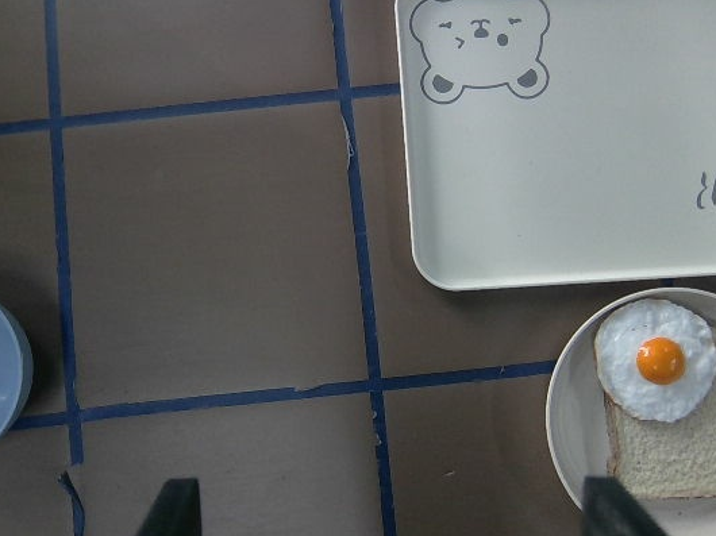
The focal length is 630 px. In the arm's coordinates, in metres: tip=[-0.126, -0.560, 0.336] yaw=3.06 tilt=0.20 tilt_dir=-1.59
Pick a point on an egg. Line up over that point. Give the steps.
Egg: at (655, 354)
Spot straight below the gripper: (359, 380)
Gap right in the image ≈ 0.217 m
Gap up in the image ≈ 0.020 m
Image right, in the arm's axes = (cos(yaw), sin(yaw)) = (cos(3.06), sin(3.06)) = (-0.997, 0.082)
Image up, in the arm's axes = (-sin(yaw), cos(yaw)) = (-0.082, -0.997)
Move = gap right × image right + gap up × image up = 0.217 × (-0.997, 0.082) + 0.020 × (-0.082, -0.997) = (-0.218, -0.002) m
Goal = tip + move = (-0.126, -0.560) + (-0.218, -0.002) = (-0.344, -0.562) m
Length of the move = √((-0.218)² + (-0.002)²) = 0.218 m
Lined up already (within 0.02 m)? 0.218 ≥ 0.02, so no
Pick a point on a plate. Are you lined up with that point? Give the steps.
Plate: at (701, 524)
Spot straight below the gripper: (359, 380)
Gap right in the image ≈ 0.258 m
Gap up in the image ≈ -0.110 m
Image right, in the arm's axes = (cos(yaw), sin(yaw)) = (cos(3.06), sin(3.06)) = (-0.997, 0.082)
Image up, in the arm's axes = (-sin(yaw), cos(yaw)) = (-0.082, -0.997)
Move = gap right × image right + gap up × image up = 0.258 × (-0.997, 0.082) + (-0.110) × (-0.082, -0.997) = (-0.248, 0.131) m
Goal = tip + move = (-0.126, -0.560) + (-0.248, 0.131) = (-0.374, -0.429) m
Length of the move = √((-0.248)² + 0.131²) = 0.280 m
Lined up (within 0.02 m)? 0.280 ≥ 0.02, so no
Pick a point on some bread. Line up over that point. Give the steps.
Bread: at (699, 455)
Spot straight below the gripper: (359, 380)
Gap right in the image ≈ 0.254 m
Gap up in the image ≈ -0.058 m
Image right, in the arm's axes = (cos(yaw), sin(yaw)) = (cos(3.06), sin(3.06)) = (-0.997, 0.082)
Image up, in the arm's axes = (-sin(yaw), cos(yaw)) = (-0.082, -0.997)
Move = gap right × image right + gap up × image up = 0.254 × (-0.997, 0.082) + (-0.058) × (-0.082, -0.997) = (-0.248, 0.079) m
Goal = tip + move = (-0.126, -0.560) + (-0.248, 0.079) = (-0.374, -0.481) m
Length of the move = √((-0.248)² + 0.079²) = 0.260 m
Lined up already (within 0.02 m)? 0.260 ≥ 0.02, so no
